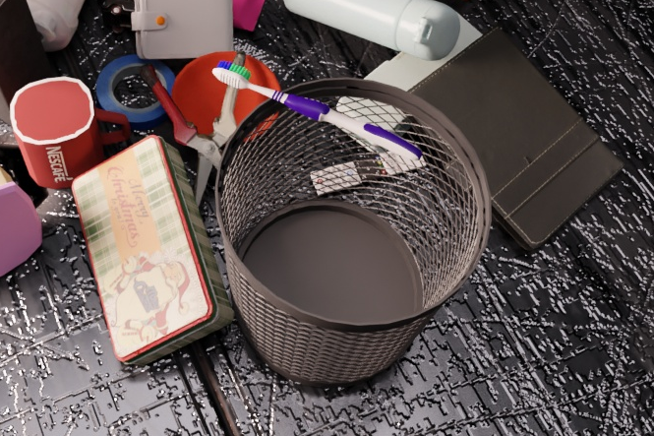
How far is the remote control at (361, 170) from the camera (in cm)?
97.6
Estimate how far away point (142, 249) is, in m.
0.860
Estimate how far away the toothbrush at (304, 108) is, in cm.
74.5
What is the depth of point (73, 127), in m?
0.911
